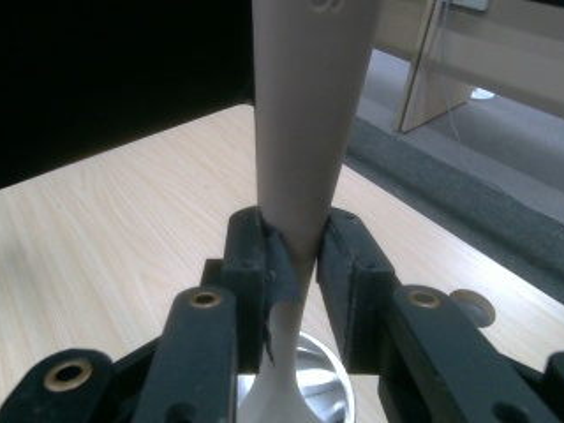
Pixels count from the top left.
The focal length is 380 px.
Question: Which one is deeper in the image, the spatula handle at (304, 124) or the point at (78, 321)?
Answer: the point at (78, 321)

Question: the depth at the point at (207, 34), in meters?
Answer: 0.872 m

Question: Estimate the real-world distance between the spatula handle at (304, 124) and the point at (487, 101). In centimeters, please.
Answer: 242.6 cm

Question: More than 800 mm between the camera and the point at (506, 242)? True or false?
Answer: true

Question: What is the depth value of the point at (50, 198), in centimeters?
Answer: 52.7 cm

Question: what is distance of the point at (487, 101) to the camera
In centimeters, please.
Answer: 215.2 cm

